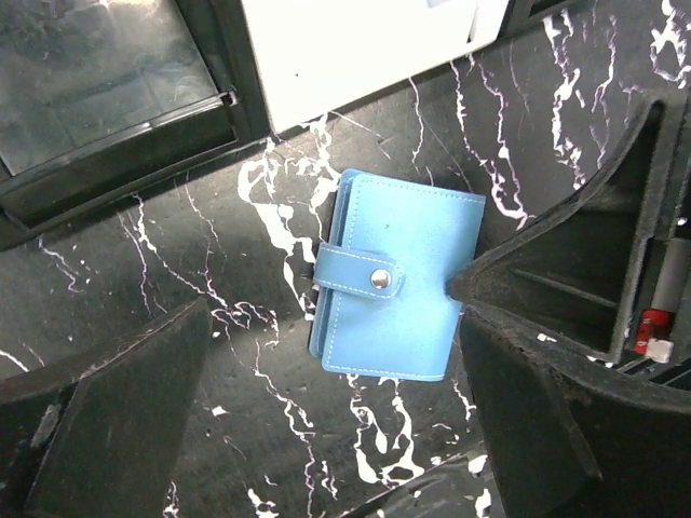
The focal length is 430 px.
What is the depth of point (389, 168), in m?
0.233
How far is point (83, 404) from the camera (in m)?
0.076
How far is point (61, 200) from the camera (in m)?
0.161
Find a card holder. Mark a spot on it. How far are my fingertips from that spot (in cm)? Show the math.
Where the fingertips would meet: pixel (332, 315), depth: about 14.9 cm
Card holder: pixel (404, 236), depth: about 21.6 cm
Ahead = object depth - fingertip depth = 21.6 - 14.9 = 6.7 cm
Right of the fingertips: about 3.6 cm
Down from the fingertips: about -3.2 cm
Straight-line distance = sqrt(ahead^2 + right^2 + down^2) = sqrt(6.7^2 + 3.6^2 + (-3.2)^2) = 8.3 cm
